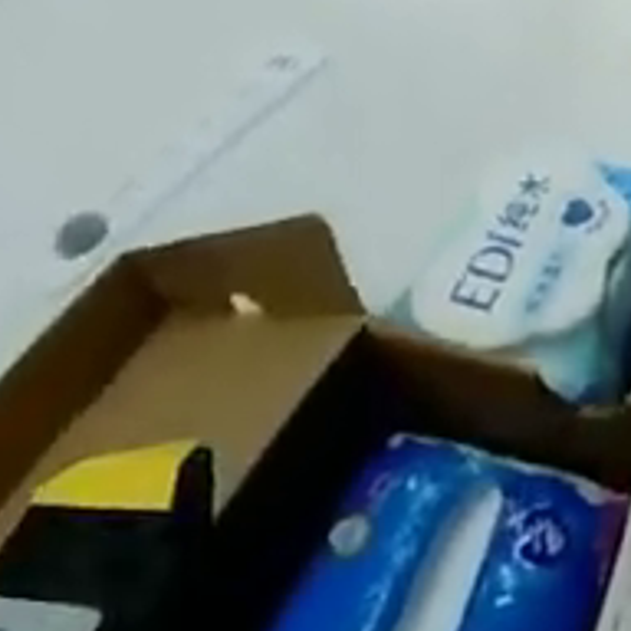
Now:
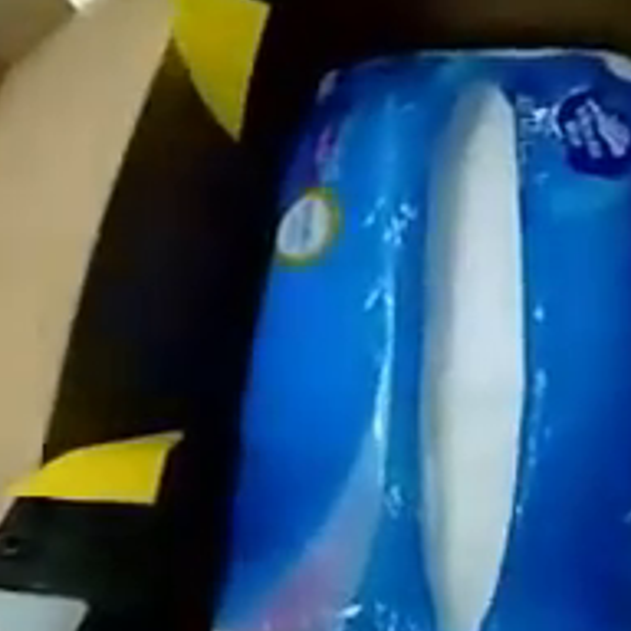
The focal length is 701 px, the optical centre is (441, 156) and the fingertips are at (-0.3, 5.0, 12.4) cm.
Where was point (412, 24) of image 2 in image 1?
[462, 422]
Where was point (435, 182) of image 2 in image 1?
[436, 535]
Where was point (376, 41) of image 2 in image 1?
[433, 426]
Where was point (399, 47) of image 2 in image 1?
[446, 435]
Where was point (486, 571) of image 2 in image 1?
out of view
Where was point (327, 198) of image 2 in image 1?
[367, 522]
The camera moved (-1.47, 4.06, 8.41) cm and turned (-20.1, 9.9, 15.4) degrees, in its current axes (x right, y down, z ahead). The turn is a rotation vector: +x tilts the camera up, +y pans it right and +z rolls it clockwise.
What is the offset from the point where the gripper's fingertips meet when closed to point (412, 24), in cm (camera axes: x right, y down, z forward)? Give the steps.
In image 1: (462, 422)
Lens distortion: too large to triangulate
Depth by eye ≈ 16.5 cm
Right of the camera = (x - centre x) · depth / focal length = (412 - 441) · 16.5 / 701 = -0.7 cm
Down from the camera = (y - centre y) · depth / focal length = (24 - 156) · 16.5 / 701 = -3.1 cm
From the fingertips = (right, down, depth) - fingertips = (-0.7, -3.1, 16.5) - (-0.3, 5.0, 12.4) = (-0.4, -8.1, 4.1) cm
Between the fingers? no
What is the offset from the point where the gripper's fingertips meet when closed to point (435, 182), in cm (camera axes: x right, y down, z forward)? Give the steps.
In image 1: (436, 535)
Lens distortion: too large to triangulate
Depth by eye ≈ 13.8 cm
Right of the camera = (x - centre x) · depth / focal length = (435 - 441) · 13.8 / 701 = -0.1 cm
Down from the camera = (y - centre y) · depth / focal length = (182 - 156) · 13.8 / 701 = 0.5 cm
From the fingertips = (right, down, depth) - fingertips = (-0.1, 0.5, 13.8) - (-0.3, 5.0, 12.4) = (0.2, -4.5, 1.4) cm
Between the fingers? no
